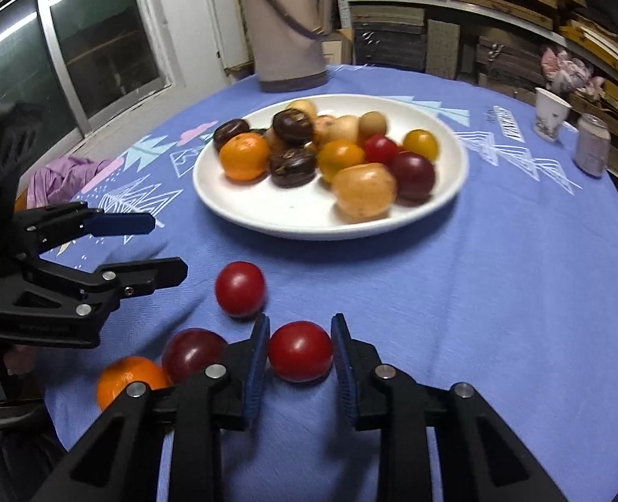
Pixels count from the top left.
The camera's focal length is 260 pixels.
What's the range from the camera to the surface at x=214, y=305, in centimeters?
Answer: 16.4 centimeters
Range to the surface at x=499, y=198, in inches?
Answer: 7.8 inches
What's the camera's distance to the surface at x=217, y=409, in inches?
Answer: 2.5 inches
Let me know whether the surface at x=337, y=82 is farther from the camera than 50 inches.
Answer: no
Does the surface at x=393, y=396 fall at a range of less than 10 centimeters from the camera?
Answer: yes
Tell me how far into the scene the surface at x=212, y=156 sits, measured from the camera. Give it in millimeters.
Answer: 250 millimeters
